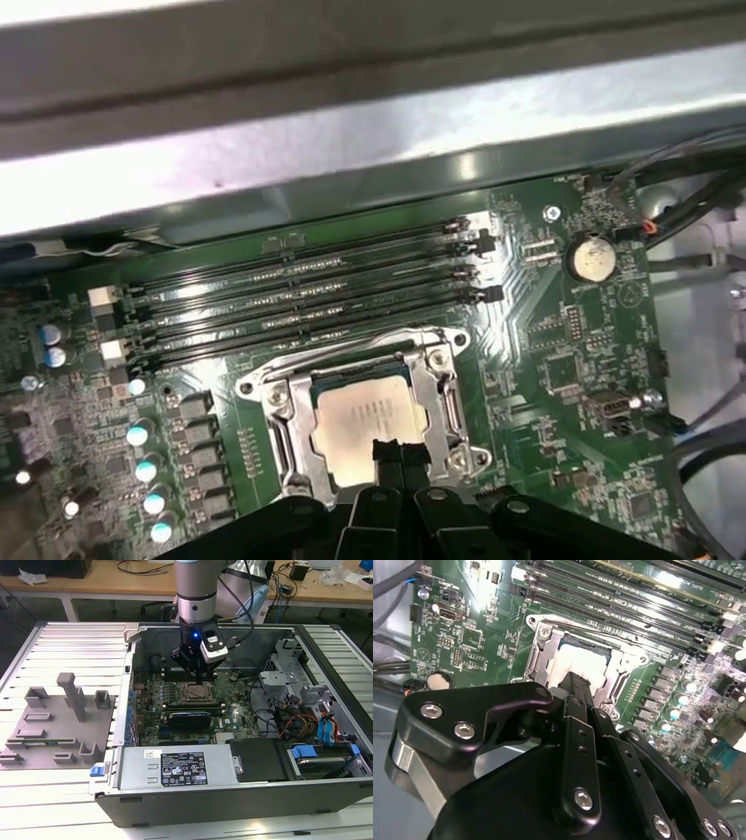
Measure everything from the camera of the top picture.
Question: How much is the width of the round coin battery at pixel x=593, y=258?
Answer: Around 0.023 metres across.

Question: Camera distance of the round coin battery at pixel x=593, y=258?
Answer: It's roughly 0.207 metres from the lens.

